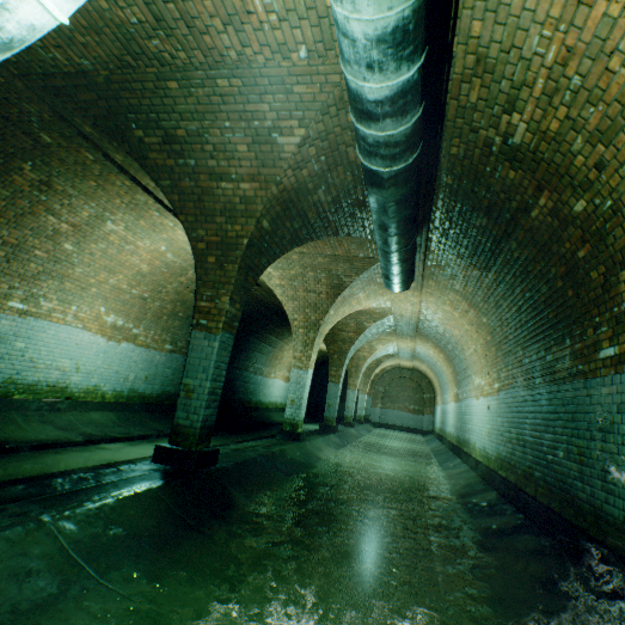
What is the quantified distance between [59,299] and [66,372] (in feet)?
5.62

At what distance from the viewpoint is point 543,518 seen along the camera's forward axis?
15.3 feet

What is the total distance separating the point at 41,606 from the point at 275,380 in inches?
799

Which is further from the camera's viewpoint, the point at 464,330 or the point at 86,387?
the point at 464,330

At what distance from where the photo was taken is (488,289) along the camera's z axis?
729 centimetres

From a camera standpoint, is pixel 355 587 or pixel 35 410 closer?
pixel 355 587

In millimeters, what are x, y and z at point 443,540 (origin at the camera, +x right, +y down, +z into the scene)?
(1660, 2872, 4672)

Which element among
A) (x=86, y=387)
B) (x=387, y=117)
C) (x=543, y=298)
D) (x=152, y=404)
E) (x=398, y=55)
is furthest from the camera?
(x=152, y=404)

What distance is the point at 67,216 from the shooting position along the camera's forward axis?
7779mm

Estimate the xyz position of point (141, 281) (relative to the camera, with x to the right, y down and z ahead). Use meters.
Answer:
(-4.53, -0.82, 10.43)

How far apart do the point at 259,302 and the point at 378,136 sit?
11.4m

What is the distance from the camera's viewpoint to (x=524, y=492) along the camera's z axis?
5.58 m

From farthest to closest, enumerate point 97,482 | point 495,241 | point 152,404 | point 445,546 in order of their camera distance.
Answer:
point 152,404, point 495,241, point 445,546, point 97,482

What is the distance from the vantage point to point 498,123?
12.9 ft

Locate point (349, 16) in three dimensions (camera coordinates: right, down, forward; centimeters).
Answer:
(23, -179, 234)

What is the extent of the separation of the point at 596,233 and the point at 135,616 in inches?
194

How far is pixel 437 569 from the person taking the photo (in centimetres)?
379

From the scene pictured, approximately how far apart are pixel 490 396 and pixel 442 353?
6.97 meters

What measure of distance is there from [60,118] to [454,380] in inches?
585

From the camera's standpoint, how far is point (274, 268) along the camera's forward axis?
31.9 ft

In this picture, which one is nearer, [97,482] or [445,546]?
[97,482]

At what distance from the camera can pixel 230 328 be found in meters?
5.66

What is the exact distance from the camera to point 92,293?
9355mm
